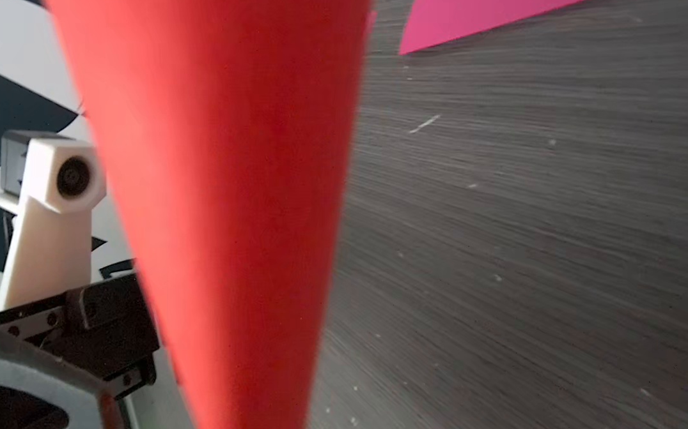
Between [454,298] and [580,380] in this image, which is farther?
[454,298]

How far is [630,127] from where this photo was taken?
0.225 metres

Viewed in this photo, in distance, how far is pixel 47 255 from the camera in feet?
0.612

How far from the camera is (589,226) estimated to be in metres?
0.223

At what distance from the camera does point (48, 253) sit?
187mm

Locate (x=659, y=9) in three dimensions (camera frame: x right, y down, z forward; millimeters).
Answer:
(139, -88, 233)

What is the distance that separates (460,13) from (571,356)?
213 mm

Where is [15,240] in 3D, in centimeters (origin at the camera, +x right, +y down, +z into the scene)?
(-15.4, 1.2, 17.4)

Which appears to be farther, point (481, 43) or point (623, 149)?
point (481, 43)

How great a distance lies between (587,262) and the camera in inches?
8.60

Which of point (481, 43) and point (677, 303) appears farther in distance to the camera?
point (481, 43)

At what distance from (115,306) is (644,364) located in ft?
0.758

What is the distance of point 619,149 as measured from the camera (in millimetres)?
224

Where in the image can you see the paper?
[214,85]

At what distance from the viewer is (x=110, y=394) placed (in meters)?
0.126

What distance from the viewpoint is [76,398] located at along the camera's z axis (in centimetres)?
12.3

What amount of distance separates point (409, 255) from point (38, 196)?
0.211 meters

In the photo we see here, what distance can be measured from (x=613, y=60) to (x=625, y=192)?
0.064 metres
